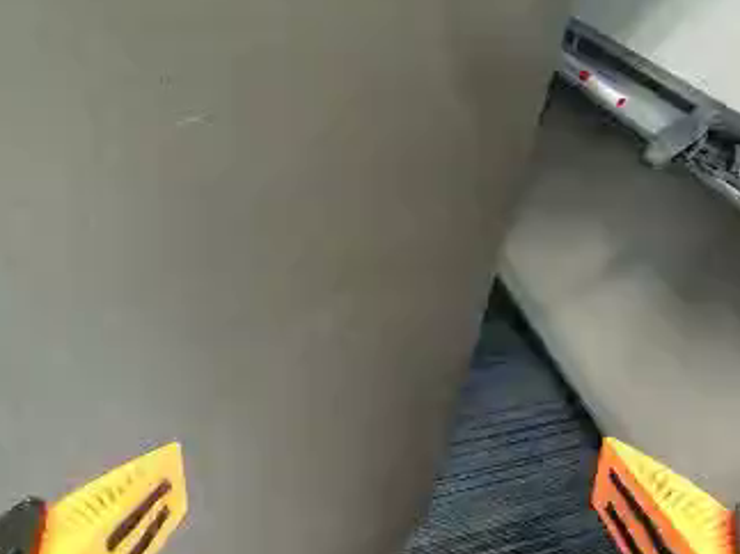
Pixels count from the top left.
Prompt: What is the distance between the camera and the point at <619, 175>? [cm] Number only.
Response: 118.9

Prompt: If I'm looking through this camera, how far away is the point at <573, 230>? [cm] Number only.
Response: 134.1

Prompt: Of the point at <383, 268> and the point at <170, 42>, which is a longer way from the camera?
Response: point at <383, 268>

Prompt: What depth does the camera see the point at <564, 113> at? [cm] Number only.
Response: 137.1

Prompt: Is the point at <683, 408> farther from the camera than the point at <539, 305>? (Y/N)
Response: N.

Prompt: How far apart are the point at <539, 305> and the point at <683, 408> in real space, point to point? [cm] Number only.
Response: 48.0

